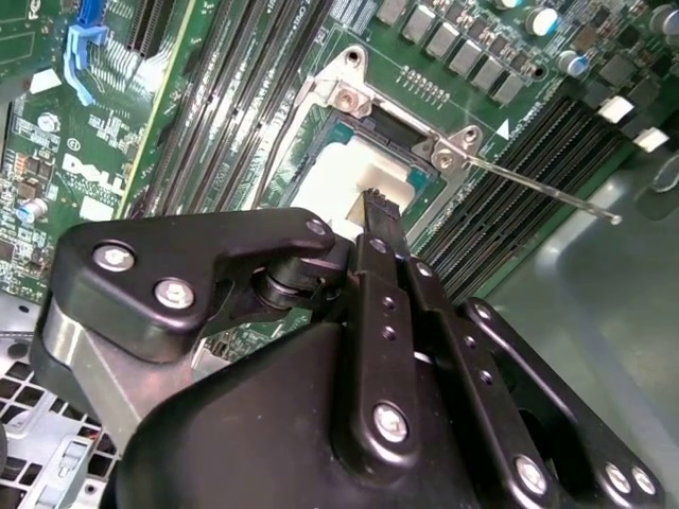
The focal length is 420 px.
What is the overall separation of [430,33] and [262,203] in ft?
0.308

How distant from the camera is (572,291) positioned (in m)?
0.177

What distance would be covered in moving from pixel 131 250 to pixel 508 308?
17.7cm

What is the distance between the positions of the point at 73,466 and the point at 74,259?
22.8cm

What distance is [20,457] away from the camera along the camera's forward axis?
0.732 ft

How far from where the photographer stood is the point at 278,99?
0.161 metres

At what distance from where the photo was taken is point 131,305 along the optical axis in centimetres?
6.5

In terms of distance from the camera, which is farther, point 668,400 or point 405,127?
point 405,127

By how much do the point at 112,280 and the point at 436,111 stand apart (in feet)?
0.445

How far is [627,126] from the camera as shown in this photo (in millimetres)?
146

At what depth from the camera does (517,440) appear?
0.073 metres

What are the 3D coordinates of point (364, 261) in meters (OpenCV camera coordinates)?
(0.007, 0.002, 0.112)

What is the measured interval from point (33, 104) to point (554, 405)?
0.206 meters

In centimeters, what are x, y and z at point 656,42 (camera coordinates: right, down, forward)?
(11.4, -7.5, 14.9)

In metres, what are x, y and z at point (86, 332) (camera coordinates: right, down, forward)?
(-0.042, 0.013, 0.069)

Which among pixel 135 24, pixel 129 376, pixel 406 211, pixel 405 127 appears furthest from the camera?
pixel 406 211

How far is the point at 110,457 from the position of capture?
0.243 m

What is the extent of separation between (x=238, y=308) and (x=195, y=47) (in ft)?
0.299

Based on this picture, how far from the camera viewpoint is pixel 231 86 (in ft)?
0.516

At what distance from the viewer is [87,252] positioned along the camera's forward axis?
0.227 feet

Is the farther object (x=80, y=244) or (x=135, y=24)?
(x=135, y=24)

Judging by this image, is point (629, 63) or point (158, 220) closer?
point (158, 220)

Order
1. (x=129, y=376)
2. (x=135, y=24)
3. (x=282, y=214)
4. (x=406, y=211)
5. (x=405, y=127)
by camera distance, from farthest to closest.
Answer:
(x=406, y=211) → (x=405, y=127) → (x=135, y=24) → (x=282, y=214) → (x=129, y=376)
